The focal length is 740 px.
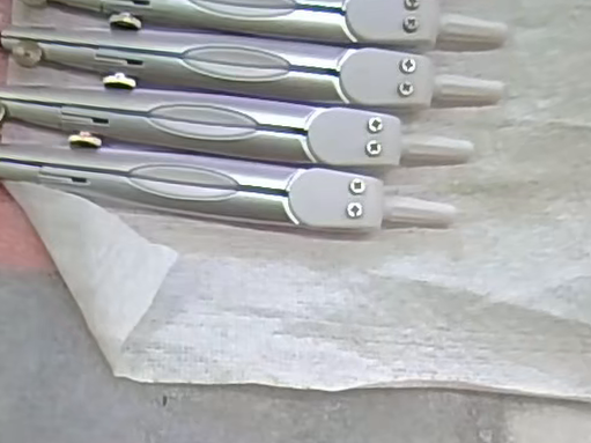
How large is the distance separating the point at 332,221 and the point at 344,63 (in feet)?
0.134

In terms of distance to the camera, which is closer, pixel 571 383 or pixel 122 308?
pixel 122 308

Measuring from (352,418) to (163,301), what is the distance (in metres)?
0.052

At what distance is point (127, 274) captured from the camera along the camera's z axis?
16.6 centimetres

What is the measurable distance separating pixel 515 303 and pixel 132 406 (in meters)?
0.096

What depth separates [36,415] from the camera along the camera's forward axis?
0.506 feet

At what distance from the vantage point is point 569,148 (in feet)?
0.641

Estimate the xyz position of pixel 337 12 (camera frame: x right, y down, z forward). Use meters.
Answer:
(0.011, -0.054, 0.189)

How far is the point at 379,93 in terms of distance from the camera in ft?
0.611

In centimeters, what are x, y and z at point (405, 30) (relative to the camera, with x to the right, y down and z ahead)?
(2.8, -4.8, 18.7)

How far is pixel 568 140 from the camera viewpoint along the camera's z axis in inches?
7.67

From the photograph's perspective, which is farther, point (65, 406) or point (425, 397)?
point (425, 397)

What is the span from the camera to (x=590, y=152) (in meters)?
0.197

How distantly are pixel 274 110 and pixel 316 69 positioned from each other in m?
0.015

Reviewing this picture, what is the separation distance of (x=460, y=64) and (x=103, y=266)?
10.6cm

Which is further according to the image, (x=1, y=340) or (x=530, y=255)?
(x=530, y=255)

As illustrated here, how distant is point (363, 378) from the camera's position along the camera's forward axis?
0.173 m

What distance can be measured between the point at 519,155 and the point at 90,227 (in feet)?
0.360

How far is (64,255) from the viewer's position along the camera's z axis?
17.1cm

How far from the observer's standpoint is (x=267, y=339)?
0.172 meters

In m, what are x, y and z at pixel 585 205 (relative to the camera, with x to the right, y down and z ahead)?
(0.077, -0.004, 0.198)
